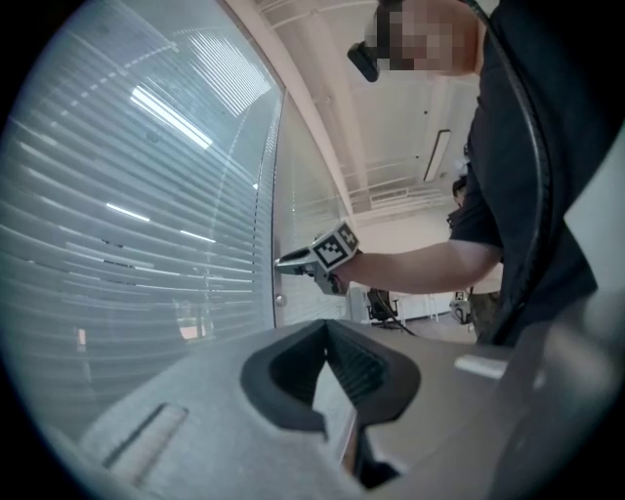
> In this picture, how far from the camera is point (319, 181)?
1.04 metres.
> What is the distance between the camera and point (254, 138)?
0.39 metres.
> depth from camera for the small round fitting seen at (280, 300)
0.34 metres.
> For the log: distance between the small round fitting seen at (280, 300) and point (366, 130)?
2.66 metres.
> Point (406, 124) further away than point (395, 227)?
No.
> Estimate the camera's range to point (376, 127).
1.82 metres.
